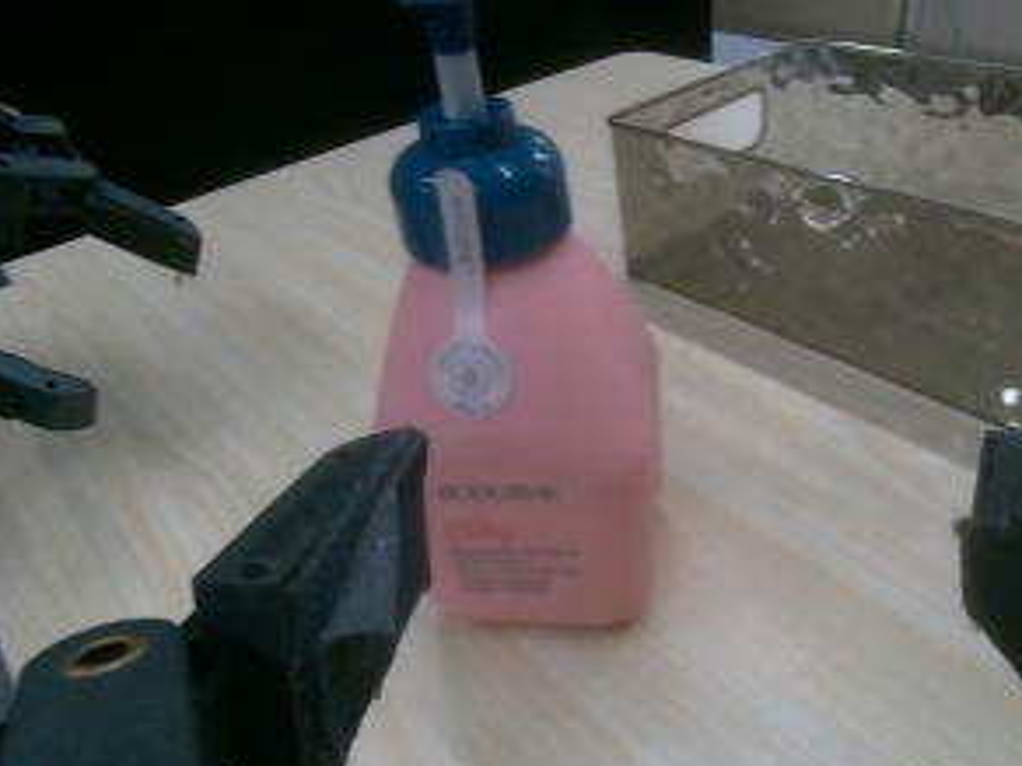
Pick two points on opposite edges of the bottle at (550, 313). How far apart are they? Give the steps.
Real span ~ 5.6 cm
Endpoints: (397, 313), (635, 313)
Apparent span = 635 - 397 = 238 px
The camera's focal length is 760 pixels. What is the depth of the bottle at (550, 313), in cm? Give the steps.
Depth = focal length * real span / apparent span = 760 * 5.6 / 238 = 17.9 cm
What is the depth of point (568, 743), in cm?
19.6
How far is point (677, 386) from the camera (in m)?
0.31
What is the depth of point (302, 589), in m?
0.06
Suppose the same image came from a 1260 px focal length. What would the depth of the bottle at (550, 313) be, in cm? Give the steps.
Depth = focal length * real span / apparent span = 1260 * 5.6 / 238 = 29.6 cm
